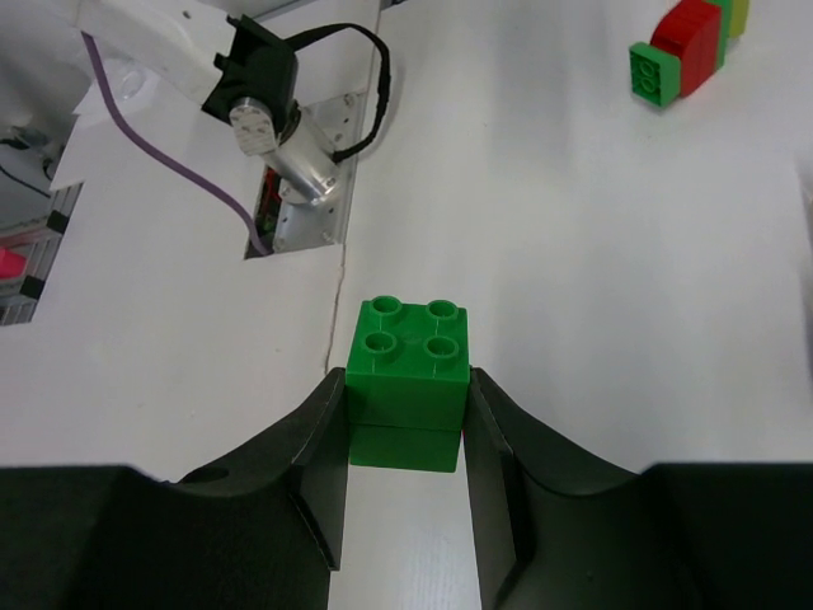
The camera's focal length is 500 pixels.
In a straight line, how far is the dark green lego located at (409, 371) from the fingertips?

2.3cm.

